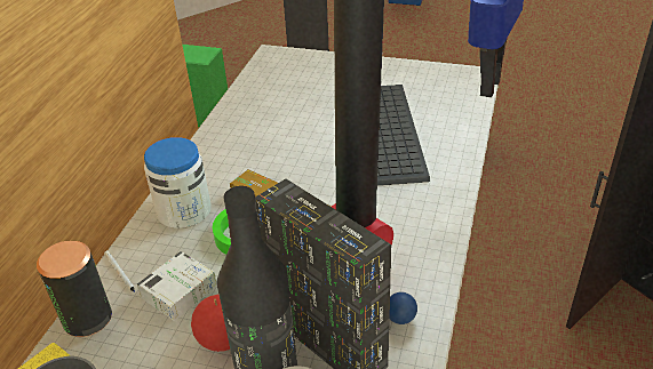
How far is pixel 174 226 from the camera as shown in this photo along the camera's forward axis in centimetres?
107.4

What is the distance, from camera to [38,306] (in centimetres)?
124.0

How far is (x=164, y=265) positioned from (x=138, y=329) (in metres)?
0.10

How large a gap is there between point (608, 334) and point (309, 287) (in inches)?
59.01

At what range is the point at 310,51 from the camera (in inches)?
59.92

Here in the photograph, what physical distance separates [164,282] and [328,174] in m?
0.36

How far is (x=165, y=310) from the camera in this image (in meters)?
0.93

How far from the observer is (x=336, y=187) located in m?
0.86

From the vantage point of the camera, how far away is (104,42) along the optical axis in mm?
1329

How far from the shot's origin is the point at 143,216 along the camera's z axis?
1.11 meters

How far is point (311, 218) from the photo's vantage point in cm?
76.4

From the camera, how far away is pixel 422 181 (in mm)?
1143

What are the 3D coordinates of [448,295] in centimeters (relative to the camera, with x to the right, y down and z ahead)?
(17.0, 15.4, 95.0)

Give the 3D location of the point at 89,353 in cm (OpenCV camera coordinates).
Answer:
(-31.0, 22.2, 89.7)

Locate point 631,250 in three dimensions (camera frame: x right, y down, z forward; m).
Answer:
(0.930, 0.202, 2.081)
